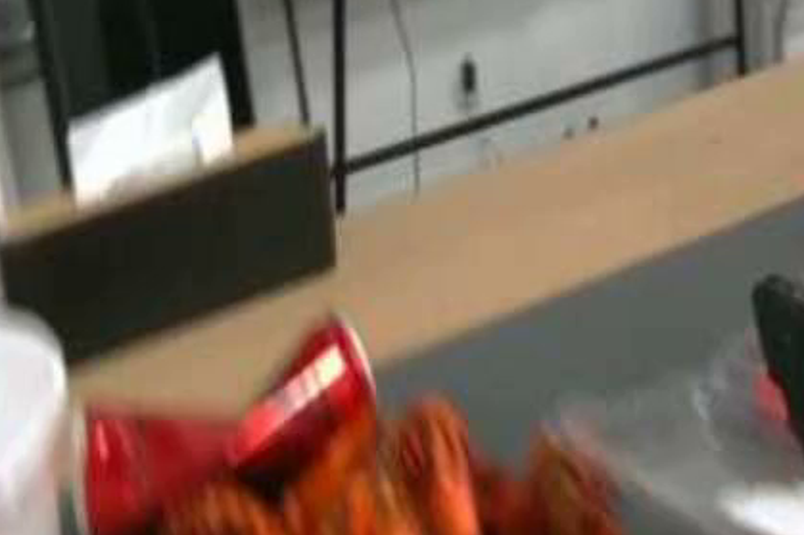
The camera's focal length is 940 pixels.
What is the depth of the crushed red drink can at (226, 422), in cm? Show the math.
Physical size: about 13.2 cm
Edge pixels: (76, 502), (362, 351)
Size in pixels = sqrt((362 - 76)^2 + (502 - 351)^2) = 323 px
Depth = focal length * physical size / size in pixels = 940 * 13.2 / 323 = 38.4 cm
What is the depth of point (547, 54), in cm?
304.1
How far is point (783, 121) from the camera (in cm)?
72.0
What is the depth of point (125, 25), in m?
2.64
